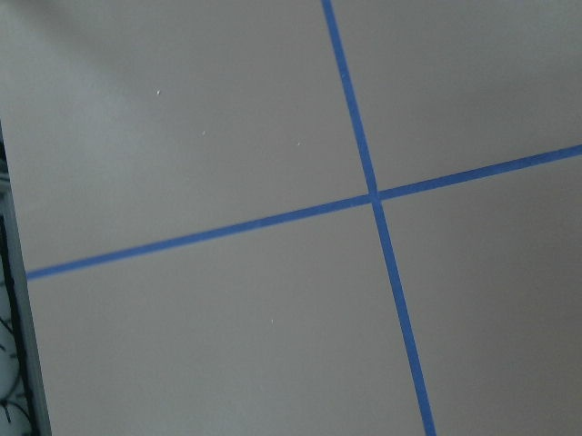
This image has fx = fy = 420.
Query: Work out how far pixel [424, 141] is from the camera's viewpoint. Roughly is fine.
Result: 42 centimetres
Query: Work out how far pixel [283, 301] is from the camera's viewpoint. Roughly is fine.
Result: 43 centimetres
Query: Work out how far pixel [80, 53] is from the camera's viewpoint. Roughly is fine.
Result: 48 centimetres
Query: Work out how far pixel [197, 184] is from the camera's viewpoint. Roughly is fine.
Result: 45 centimetres
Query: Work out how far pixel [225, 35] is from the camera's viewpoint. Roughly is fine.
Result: 45 centimetres
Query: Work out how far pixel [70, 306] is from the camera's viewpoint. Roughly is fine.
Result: 46 centimetres
